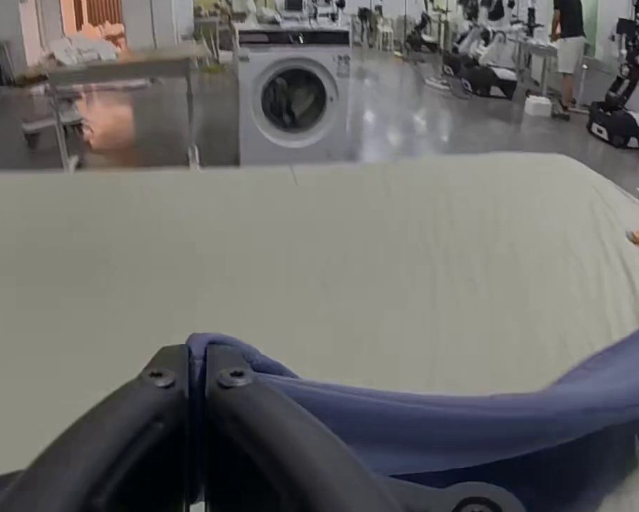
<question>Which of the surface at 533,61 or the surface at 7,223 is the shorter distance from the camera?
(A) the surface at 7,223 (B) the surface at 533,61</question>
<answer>A</answer>
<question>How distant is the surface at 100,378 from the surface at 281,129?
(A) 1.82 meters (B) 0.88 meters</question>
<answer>A</answer>
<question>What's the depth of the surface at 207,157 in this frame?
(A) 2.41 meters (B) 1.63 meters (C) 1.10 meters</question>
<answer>A</answer>
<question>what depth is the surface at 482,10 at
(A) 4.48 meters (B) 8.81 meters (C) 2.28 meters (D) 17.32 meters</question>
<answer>A</answer>
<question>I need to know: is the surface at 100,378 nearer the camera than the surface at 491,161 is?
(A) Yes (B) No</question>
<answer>A</answer>
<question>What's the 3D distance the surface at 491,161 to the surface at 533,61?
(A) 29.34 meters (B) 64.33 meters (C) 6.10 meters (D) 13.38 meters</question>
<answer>C</answer>
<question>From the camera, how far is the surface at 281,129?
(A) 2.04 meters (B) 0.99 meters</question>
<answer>A</answer>
